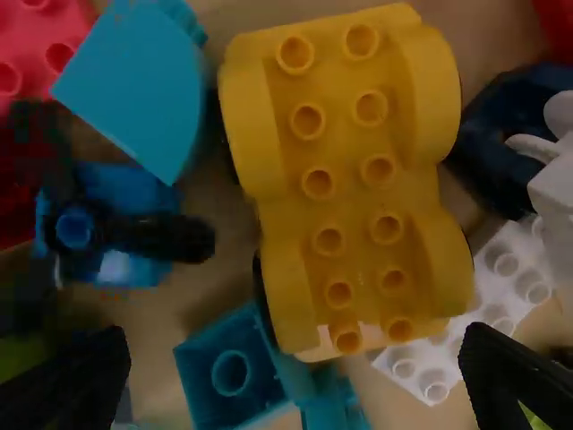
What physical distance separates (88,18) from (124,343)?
0.086m

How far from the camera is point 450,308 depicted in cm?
9.3

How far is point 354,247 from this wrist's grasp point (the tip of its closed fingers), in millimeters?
31

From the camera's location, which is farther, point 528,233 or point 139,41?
point 528,233

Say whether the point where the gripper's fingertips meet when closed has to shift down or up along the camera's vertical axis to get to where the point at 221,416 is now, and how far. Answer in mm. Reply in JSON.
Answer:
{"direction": "down", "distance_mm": 26}

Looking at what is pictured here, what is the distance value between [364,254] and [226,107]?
0.173 feet

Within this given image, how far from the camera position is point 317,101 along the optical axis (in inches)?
3.36

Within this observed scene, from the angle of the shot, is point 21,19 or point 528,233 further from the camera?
point 528,233

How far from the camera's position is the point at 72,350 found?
0.245 feet

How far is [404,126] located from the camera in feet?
0.285

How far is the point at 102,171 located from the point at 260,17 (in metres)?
0.064

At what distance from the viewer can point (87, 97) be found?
3.05 inches

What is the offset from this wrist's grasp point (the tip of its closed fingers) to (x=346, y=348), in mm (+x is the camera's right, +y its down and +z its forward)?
(15, 3, 7)

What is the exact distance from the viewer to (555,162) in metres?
0.088

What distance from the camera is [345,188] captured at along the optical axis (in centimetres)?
9.2

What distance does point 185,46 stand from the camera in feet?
0.253

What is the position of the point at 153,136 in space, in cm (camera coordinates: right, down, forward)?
(-3.2, -1.9, 8.0)

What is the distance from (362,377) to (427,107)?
4.18 inches

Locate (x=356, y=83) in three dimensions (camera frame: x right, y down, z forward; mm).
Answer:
(15, -33, 85)

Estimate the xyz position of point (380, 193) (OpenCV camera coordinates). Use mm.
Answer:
(23, -7, 93)

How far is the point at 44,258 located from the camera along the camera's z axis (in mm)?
91

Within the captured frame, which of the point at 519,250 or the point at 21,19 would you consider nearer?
the point at 21,19

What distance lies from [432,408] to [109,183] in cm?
14.8

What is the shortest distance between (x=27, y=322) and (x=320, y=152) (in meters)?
0.094

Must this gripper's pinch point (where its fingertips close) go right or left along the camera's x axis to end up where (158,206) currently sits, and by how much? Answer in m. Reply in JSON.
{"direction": "left", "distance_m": 0.037}
